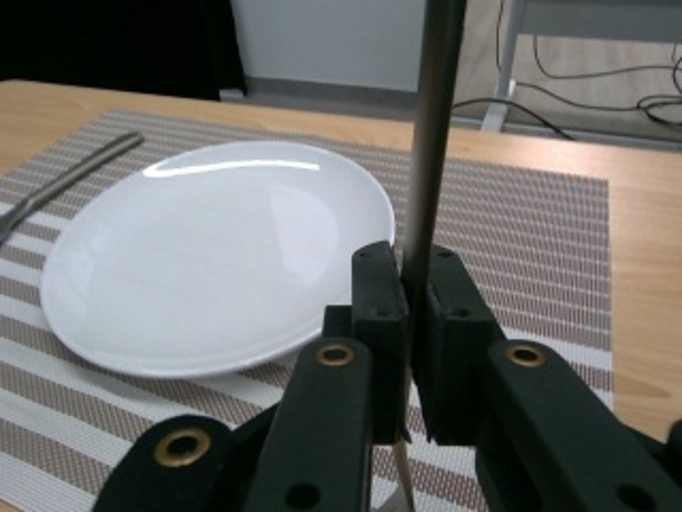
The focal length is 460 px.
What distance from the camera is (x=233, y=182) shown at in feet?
1.10

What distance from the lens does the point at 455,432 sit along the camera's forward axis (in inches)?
3.03

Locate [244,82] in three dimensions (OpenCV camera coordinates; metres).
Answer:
(-0.403, -0.727, 1.952)

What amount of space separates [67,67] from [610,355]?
5.019 ft

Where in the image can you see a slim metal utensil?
(431, 129)

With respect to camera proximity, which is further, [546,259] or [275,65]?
[275,65]

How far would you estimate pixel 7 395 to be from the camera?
0.23 meters

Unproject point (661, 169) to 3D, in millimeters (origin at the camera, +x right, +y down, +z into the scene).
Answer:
(229, -62, 318)

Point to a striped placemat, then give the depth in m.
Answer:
(527, 214), 0.293 m

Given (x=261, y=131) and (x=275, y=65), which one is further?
(x=275, y=65)

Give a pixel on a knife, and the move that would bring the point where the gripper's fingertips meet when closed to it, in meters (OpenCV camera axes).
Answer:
(18,214), offset (-0.237, -0.035, 0.216)

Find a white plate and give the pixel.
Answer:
[209, 257]

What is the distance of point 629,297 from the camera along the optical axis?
23.7 centimetres

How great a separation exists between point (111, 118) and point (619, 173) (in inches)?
17.18

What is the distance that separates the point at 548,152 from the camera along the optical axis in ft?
1.13

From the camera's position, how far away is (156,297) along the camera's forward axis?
0.26m

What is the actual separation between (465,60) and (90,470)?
217.6 cm

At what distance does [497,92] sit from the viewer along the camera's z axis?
167.8 cm

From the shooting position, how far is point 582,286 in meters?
0.24

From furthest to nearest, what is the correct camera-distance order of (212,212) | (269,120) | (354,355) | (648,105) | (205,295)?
1. (648,105)
2. (269,120)
3. (212,212)
4. (205,295)
5. (354,355)

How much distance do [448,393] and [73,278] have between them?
25.3 cm
